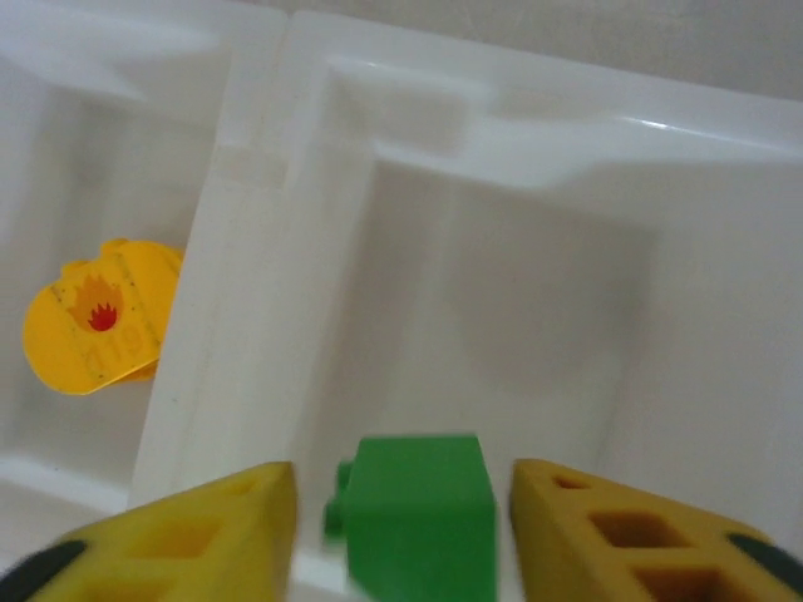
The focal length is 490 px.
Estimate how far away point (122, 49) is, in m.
0.114
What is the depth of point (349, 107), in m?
0.119
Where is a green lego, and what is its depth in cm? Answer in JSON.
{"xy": [410, 508], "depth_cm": 8.0}
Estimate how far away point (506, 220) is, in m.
0.171
